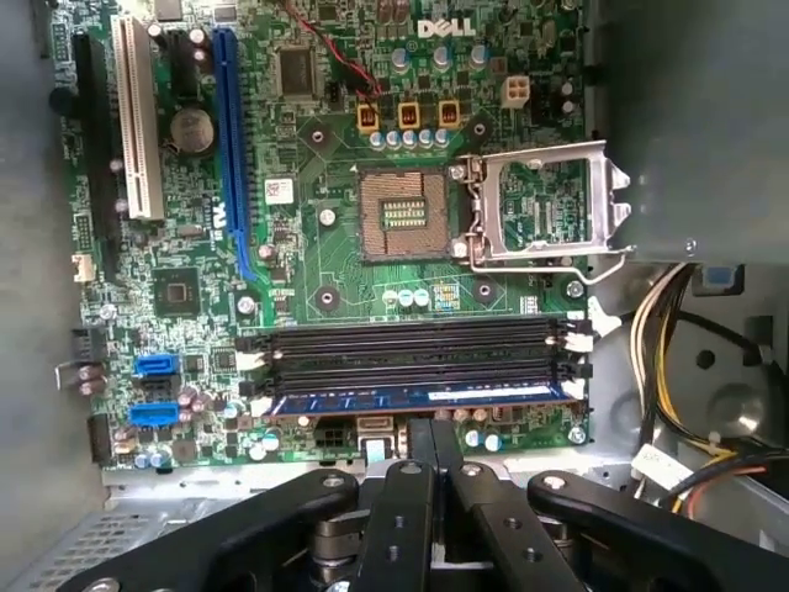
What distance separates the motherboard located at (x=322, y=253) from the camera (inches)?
Depth: 9.0 inches.
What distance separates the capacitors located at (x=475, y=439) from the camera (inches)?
Depth: 9.1 inches.
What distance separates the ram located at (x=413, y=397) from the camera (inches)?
Depth: 8.6 inches.
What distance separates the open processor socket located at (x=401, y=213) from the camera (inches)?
Depth: 8.9 inches.
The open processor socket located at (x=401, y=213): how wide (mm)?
40 millimetres or so.
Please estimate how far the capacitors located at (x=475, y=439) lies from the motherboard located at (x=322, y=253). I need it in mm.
Looks like 114 millimetres.
